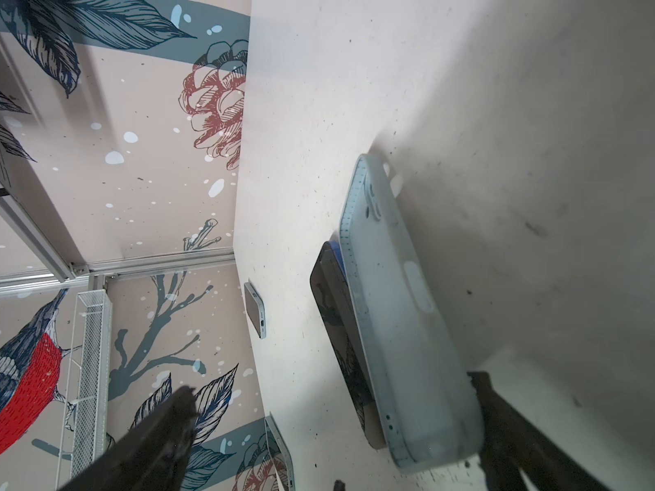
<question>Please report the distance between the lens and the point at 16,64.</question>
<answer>around 407 millimeters</answer>
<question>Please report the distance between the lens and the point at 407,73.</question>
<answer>around 149 millimeters</answer>
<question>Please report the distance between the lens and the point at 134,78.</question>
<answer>around 461 millimeters</answer>
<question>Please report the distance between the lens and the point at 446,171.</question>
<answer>around 133 millimeters</answer>
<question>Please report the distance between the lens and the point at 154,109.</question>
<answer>around 510 millimeters</answer>
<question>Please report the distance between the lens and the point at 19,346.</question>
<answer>around 656 millimeters</answer>
